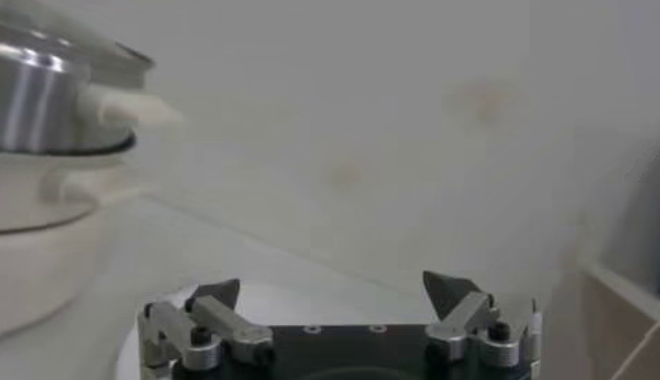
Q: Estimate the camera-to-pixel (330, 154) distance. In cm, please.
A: ~68.7 centimeters
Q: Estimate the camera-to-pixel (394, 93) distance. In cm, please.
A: ~67.2 centimeters
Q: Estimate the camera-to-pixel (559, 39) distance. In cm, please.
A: ~65.9 centimeters
